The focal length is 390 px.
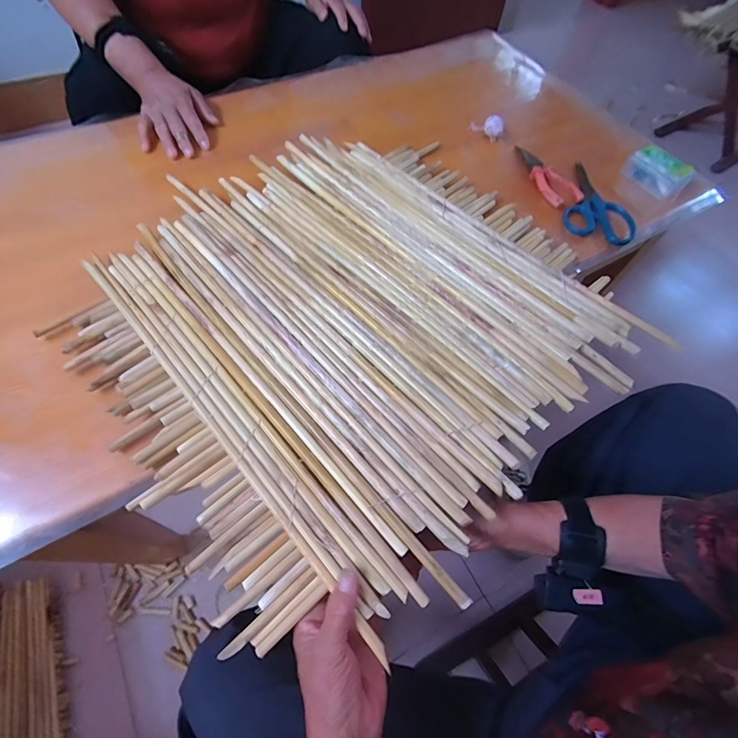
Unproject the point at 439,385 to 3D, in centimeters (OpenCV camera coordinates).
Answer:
(7.4, 1.7, 40.1)

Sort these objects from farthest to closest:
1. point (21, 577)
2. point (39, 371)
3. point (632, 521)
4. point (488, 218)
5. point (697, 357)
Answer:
1. point (697, 357)
2. point (21, 577)
3. point (488, 218)
4. point (39, 371)
5. point (632, 521)

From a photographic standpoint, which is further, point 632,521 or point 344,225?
point 344,225

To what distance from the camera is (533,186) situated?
57.6cm

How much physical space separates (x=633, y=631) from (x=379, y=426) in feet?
1.027

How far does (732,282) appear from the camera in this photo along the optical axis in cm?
96.2

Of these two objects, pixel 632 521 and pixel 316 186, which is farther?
pixel 316 186

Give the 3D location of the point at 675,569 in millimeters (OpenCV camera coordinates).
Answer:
(248, 162, 312)

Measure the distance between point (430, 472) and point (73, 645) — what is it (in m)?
0.706

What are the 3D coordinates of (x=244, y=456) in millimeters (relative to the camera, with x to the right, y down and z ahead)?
(-115, 81, 355)

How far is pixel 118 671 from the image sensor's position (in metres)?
0.632

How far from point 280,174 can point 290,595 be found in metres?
0.509

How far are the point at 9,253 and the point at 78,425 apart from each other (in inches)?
11.67

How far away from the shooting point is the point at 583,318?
43.7cm

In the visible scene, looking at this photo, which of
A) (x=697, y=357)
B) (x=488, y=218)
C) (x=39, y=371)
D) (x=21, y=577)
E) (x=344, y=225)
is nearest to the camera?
(x=39, y=371)

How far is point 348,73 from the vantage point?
2.266ft

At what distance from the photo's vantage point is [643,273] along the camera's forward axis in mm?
911

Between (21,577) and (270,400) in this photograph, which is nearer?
(270,400)

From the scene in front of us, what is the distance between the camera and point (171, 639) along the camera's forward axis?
64.4 centimetres

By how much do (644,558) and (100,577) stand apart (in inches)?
31.85

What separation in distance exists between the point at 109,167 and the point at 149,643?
78.5 centimetres

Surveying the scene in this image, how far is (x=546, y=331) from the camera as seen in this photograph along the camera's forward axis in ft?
1.413

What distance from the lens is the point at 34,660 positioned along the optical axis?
0.594 m
